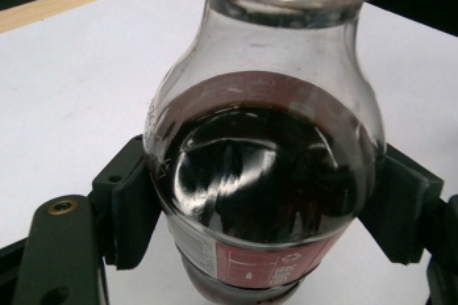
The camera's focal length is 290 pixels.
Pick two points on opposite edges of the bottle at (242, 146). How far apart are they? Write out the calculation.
Real span ~ 6.8 cm
Edges: (145, 146), (384, 146)
Span in pixels = 384 - 145 = 239 px
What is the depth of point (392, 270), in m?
0.200
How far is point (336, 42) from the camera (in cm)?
6.2
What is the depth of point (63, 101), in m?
0.276
